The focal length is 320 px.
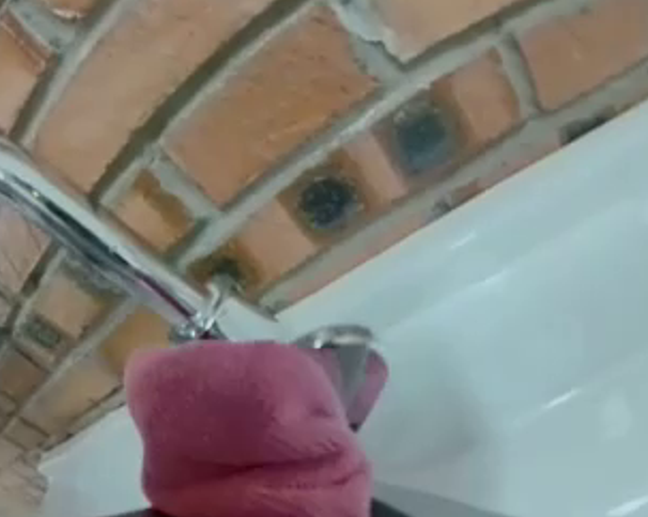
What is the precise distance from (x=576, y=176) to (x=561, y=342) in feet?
0.335

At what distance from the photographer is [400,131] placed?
173mm

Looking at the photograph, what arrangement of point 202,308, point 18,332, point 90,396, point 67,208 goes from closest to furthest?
point 67,208
point 202,308
point 18,332
point 90,396

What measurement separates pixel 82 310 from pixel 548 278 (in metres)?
0.323

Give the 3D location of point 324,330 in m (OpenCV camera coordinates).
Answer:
(0.000, 0.048, 0.211)

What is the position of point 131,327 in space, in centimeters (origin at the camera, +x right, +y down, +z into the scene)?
(-15.3, 5.2, 22.7)

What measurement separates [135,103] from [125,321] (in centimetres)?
16.1

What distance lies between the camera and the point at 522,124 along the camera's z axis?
6.81 inches

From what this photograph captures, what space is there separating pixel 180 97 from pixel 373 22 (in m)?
0.102

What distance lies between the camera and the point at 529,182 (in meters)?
0.185

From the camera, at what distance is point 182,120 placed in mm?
159

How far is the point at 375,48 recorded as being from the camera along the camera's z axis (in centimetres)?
15.0

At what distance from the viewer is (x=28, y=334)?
221 millimetres

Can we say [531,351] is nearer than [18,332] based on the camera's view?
Yes

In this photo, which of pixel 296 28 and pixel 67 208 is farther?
pixel 296 28

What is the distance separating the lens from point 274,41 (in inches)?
5.69

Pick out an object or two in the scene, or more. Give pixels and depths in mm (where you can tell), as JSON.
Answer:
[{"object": "chrome arched faucet", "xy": [28, 182], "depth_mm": 91}, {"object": "chrome handle", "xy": [341, 357]}, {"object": "pink cloth", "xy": [253, 483]}]

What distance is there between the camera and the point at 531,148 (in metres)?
0.181
